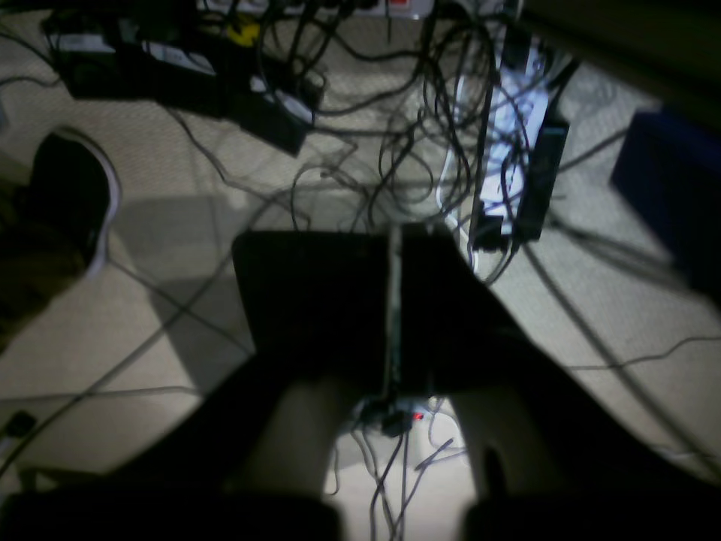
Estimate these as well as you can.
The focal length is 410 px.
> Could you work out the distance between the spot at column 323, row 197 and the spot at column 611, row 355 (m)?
0.791 meters
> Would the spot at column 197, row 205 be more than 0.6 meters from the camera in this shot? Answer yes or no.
Yes
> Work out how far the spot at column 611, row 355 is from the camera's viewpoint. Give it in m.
0.942 meters
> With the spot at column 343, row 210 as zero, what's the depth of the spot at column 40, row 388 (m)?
0.439 meters
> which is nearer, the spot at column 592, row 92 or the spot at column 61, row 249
The spot at column 592, row 92
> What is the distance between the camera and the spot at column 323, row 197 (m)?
0.783 meters
